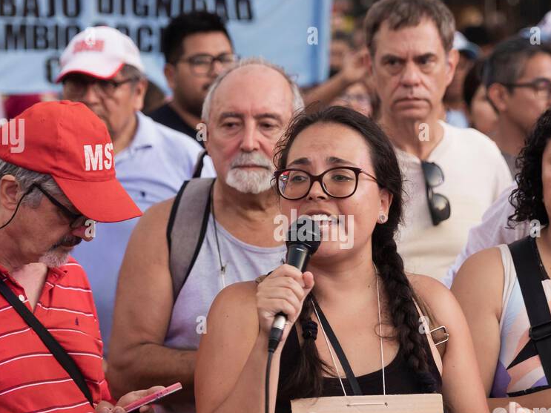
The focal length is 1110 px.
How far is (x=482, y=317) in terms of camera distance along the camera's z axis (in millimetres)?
2930

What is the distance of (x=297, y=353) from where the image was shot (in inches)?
98.2

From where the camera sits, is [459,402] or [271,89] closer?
[459,402]

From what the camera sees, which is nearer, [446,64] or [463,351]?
[463,351]

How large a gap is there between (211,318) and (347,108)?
63 centimetres

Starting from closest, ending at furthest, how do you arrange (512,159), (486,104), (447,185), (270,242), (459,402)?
(459,402) < (270,242) < (447,185) < (512,159) < (486,104)

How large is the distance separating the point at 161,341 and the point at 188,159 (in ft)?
5.49

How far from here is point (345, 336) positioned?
2.58m

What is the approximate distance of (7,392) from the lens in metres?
2.67

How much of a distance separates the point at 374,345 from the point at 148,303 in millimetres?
971

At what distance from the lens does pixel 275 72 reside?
363cm

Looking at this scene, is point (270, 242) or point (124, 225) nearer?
point (270, 242)

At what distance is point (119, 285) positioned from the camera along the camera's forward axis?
11.1 ft

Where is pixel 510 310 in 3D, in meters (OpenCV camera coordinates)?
(0.63, 0.28, 2.95)

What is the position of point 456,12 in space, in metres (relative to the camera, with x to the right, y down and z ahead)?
(2.91, -3.10, 17.92)

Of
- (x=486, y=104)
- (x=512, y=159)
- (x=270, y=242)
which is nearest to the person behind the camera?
(x=270, y=242)

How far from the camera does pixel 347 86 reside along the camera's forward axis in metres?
5.14

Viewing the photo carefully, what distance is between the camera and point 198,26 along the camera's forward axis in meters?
5.64

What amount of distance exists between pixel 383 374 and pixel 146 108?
4.28m

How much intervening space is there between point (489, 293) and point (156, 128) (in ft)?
7.77

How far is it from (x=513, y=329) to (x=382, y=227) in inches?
18.8

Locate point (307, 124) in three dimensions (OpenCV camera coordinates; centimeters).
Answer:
(8, -20, 273)

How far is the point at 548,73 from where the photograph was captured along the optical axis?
530cm
